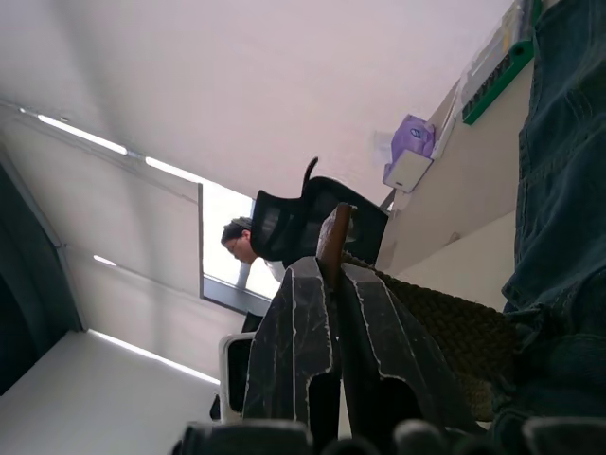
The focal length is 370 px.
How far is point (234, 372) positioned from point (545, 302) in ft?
0.623

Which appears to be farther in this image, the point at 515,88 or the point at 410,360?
the point at 515,88

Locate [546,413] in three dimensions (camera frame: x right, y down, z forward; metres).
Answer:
(0.115, 0.089, 0.175)

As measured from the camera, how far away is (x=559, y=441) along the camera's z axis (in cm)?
4.9

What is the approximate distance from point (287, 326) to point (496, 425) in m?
0.172

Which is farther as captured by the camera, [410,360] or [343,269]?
[343,269]

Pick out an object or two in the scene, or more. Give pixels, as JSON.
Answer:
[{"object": "person", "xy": [242, 243]}]

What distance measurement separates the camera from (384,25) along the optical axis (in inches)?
33.83

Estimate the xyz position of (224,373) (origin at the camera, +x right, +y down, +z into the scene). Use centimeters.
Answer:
(-4.2, 8.0, 20.1)

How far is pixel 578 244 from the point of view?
0.237 m

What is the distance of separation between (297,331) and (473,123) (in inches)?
22.82

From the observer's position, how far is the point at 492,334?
0.155 meters

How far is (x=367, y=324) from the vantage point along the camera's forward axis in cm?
6.8

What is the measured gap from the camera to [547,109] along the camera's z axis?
33.0 centimetres

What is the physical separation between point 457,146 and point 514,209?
0.896ft

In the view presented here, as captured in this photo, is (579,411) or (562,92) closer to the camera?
(579,411)

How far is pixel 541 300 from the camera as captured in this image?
0.237 meters

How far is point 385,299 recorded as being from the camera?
0.075 m
